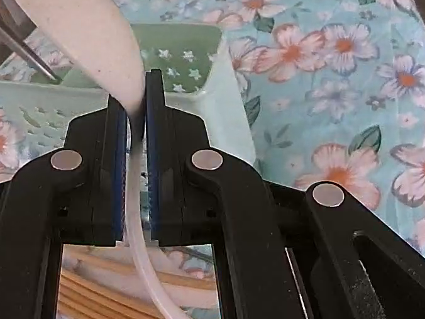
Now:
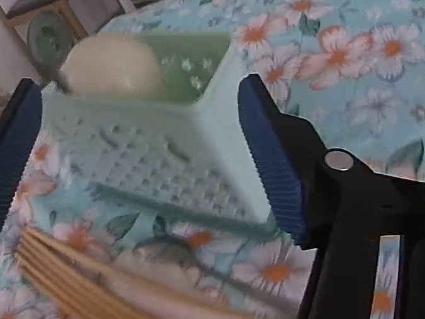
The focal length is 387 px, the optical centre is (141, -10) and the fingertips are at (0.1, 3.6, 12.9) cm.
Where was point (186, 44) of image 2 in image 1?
[176, 34]
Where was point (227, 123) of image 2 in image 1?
[228, 110]
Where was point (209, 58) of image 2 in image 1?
[191, 48]
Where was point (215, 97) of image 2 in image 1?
[216, 85]
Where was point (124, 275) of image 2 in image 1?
[105, 263]
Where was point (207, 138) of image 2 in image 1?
[209, 124]
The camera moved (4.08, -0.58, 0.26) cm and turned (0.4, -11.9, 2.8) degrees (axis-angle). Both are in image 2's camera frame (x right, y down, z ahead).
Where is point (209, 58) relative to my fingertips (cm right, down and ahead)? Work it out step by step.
Same point in image 1: (191, 48)
Lens distortion: small
Corrected for the turn = (191, 48) rotated by (-0.4, 11.9, -2.8) degrees = (279, 49)
Shift in x = 279 − 209 = 70 px
Pixels from centre = 279 − 141 = 138 px
Depth = (focal length × move right − pixels from centre × move ahead) ÷ shift = (387 × 4.08 − 138 × 0.26) ÷ 70 = (1578.96 − 35.88) ÷ 70 = 1543.08 ÷ 70 = 22.0 cm
Right of the camera = (x − centre x) × depth ÷ focal length = (209 − 141) × 22.0 ÷ 387 = 3.9 cm
Down from the camera = (y − centre y) × depth ÷ focal length = (58 − (-10)) × 22.0 ÷ 387 = 3.9 cm
From the fingertips = (right, down, depth) − fingertips = (3.9, 3.9, 22.0) − (0.1, 3.6, 12.9) = (3.8, 0.3, 9.1) cm
If I closed now, would that point be between the fingertips? no
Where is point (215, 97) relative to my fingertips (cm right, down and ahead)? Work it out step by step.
Same point in image 1: (216, 85)
Lens distortion: small
Corrected for the turn = (216, 85) rotated by (-0.4, 11.9, -2.8) degrees = (310, 88)
Shift in x = 310 − 215 = 95 px
Pixels from centre = 310 − 141 = 169 px
Depth = (focal length × move right − pixels from centre × move ahead) ÷ shift = (387 × 4.08 − 169 × 0.26) ÷ 95 = (1578.96 − 43.94) ÷ 95 = 1535.02 ÷ 95 = 16.2 cm
Right of the camera ≈ 3.2 cm
Down from the camera ≈ 4.7 cm
From the fingertips = (right, down, depth) − fingertips = (3.2, 4.7, 16.2) − (0.1, 3.6, 12.9) = (3.1, 1.1, 3.3) cm
If I closed now, would that point be between the fingertips? no
